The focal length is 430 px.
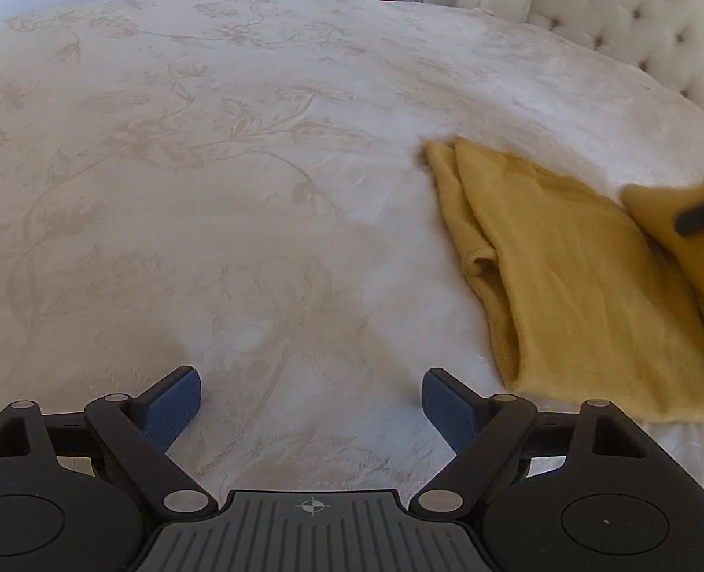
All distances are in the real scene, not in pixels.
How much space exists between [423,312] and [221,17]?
465mm

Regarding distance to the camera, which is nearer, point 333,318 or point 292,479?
point 292,479

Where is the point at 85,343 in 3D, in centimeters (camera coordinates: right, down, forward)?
(-9.5, 2.1, 13.3)

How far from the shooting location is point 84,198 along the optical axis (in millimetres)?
190

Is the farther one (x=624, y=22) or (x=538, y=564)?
(x=624, y=22)

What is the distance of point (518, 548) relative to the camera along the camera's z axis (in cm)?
4.8

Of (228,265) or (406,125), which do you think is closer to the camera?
(228,265)

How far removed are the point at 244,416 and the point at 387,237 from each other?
4.98 inches

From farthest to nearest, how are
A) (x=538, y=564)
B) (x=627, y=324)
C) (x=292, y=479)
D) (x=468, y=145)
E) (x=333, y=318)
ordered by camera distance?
(x=468, y=145), (x=627, y=324), (x=333, y=318), (x=292, y=479), (x=538, y=564)

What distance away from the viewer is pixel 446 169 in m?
0.286

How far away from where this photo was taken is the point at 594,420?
0.286ft

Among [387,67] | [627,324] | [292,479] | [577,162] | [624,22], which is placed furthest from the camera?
[624,22]

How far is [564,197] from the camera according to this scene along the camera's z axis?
1.030 feet

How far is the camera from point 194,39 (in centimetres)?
38.1

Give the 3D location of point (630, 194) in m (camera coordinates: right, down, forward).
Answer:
(0.244, -0.077, 0.310)

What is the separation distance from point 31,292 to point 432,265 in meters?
0.190

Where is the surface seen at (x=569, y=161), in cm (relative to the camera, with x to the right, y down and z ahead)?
(22.1, -12.2, 38.0)

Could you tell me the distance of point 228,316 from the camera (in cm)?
15.9

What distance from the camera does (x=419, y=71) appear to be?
0.468 meters

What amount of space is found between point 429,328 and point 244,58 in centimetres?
33.3

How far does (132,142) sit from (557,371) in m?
0.273

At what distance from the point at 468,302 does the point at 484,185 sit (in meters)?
0.116

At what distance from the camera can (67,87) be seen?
26.1cm
